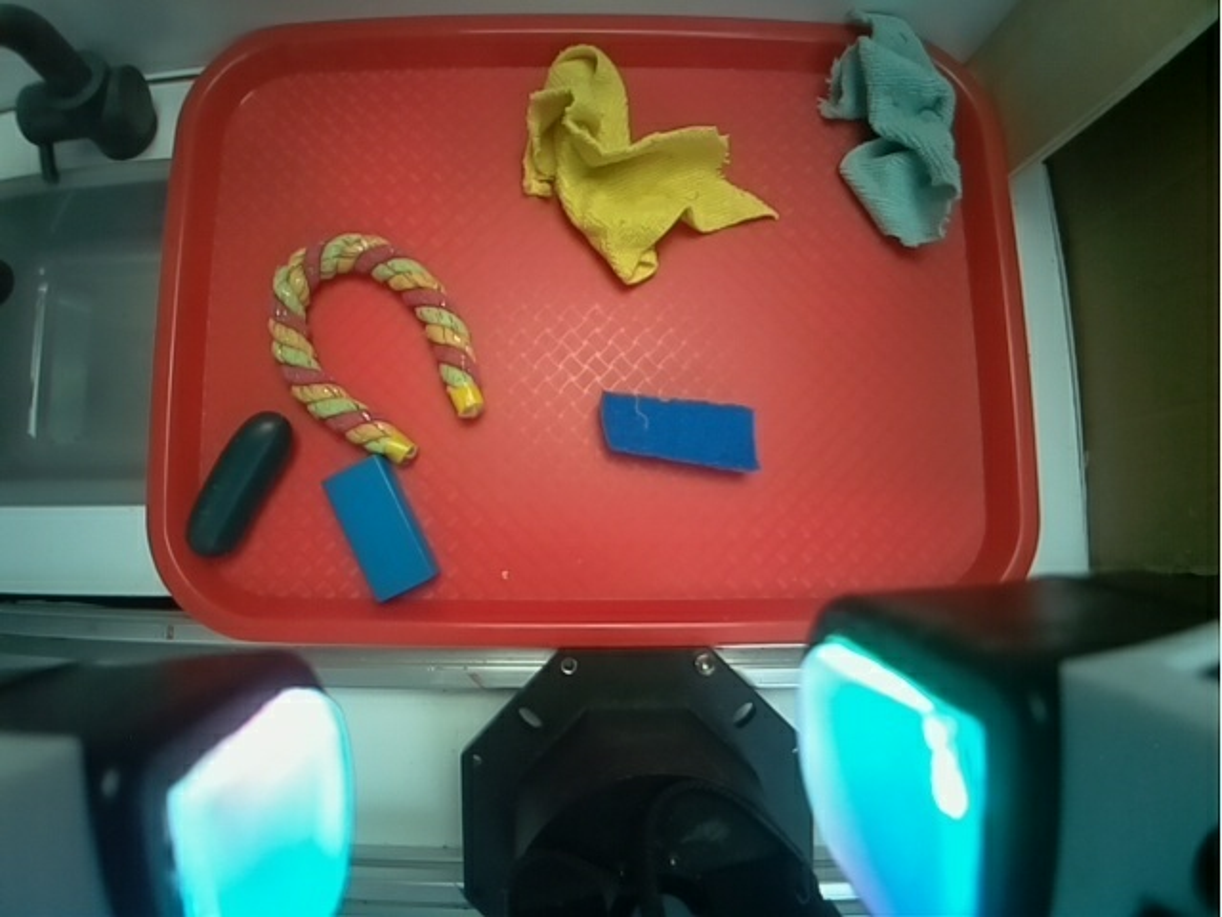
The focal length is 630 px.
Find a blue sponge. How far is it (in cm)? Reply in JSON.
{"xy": [680, 432], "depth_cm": 28.0}
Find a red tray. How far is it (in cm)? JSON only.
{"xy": [573, 574], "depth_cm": 28.8}
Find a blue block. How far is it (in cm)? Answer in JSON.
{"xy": [380, 530], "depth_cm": 27.5}
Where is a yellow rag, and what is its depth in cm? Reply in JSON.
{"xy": [631, 165], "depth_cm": 28.6}
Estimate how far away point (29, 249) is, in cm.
29.4
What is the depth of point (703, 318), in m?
0.299
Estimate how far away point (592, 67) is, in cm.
29.5
